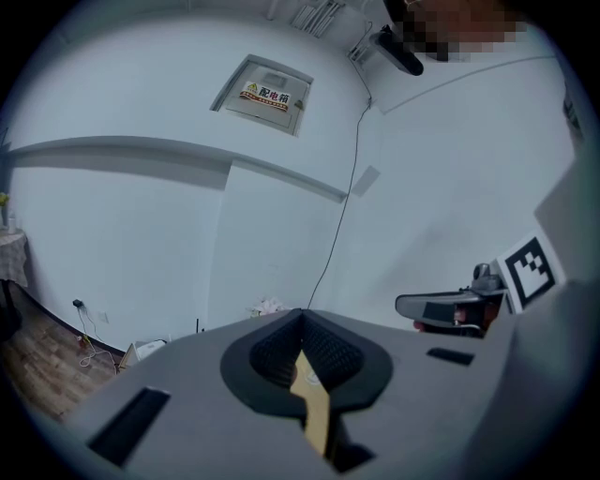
<question>the depth at the surface at (357, 254)?</question>
<answer>0.800 m.</answer>
<question>Along the viewing direction, how far away is the surface at (253, 339)?</question>
<answer>0.063 m.</answer>
<question>Find the distance between the surface at (339, 176) and the camera.</question>
<answer>0.754 m.</answer>
<question>Tell me if the surface at (204, 294) is beyond 1 m from the camera. Write 1 for yes and 0 for no.</question>
<answer>0</answer>
<question>Which is closer: the surface at (259, 292), the surface at (417, 304)?</question>
<answer>The surface at (417, 304).</answer>
<question>How far away does the surface at (205, 299) sit from the point where this was shot?</question>
<answer>0.672 m.</answer>
<question>From the surface at (205, 299), how far is the surface at (417, 304)?</question>
<answer>0.898 m.</answer>
